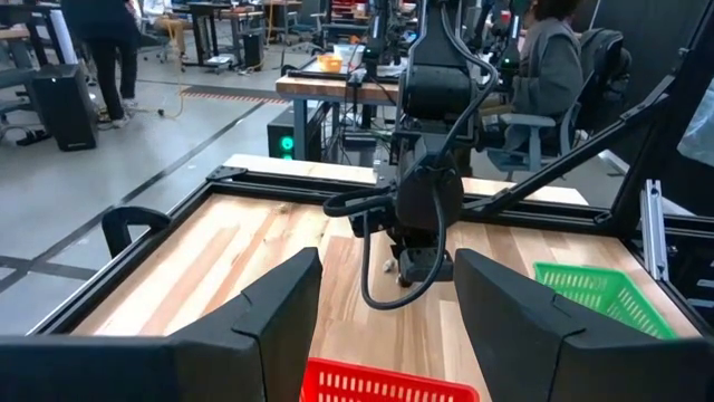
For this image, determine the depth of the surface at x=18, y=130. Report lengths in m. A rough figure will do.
Somewhere near 3.15 m.
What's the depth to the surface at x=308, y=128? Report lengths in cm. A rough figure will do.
About 194 cm from the camera.
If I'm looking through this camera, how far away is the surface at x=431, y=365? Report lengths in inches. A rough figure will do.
It's roughly 15 in from the lens.
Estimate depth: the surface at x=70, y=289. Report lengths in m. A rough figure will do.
Roughly 1.60 m.
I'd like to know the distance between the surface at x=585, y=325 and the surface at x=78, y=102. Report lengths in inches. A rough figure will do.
145 in or so.
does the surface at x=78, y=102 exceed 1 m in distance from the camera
Yep
